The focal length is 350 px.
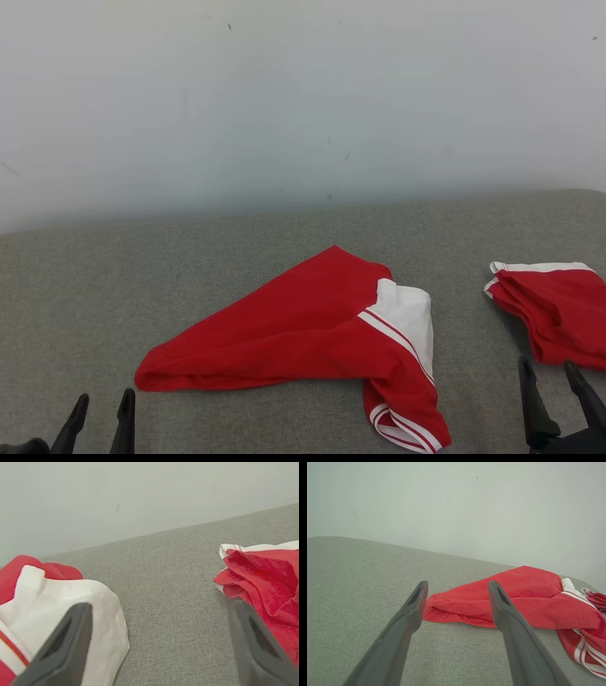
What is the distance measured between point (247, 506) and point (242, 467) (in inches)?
2.99

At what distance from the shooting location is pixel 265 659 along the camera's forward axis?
84 mm

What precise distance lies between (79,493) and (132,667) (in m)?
0.43

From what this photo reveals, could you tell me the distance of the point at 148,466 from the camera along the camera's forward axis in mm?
602

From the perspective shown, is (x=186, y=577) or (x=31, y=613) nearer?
(x=31, y=613)

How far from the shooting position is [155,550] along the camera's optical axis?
43.5 cm

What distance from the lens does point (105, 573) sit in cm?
40.7

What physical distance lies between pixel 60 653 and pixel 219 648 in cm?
20.3

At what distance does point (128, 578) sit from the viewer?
15.09 inches

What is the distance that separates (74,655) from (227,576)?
0.23 metres

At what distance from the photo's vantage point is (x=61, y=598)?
265 mm

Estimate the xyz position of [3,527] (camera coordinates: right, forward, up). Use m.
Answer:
(-0.270, 0.660, 0.086)

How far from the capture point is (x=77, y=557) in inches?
18.56

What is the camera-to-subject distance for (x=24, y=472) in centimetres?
60.7

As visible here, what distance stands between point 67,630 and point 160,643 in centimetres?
20.1

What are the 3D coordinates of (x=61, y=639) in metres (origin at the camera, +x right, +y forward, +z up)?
(-0.023, 0.091, -0.017)

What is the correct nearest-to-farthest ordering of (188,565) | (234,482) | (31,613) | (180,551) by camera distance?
(31,613) → (188,565) → (180,551) → (234,482)

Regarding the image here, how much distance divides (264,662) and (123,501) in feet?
1.90

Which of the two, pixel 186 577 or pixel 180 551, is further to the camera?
pixel 180 551

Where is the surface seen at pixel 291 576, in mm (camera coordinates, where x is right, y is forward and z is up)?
(95, 225, -2)

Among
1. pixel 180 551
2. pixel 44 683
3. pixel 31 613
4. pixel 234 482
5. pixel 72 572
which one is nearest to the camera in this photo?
pixel 44 683

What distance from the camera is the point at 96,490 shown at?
0.62m

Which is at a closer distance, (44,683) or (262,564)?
(44,683)
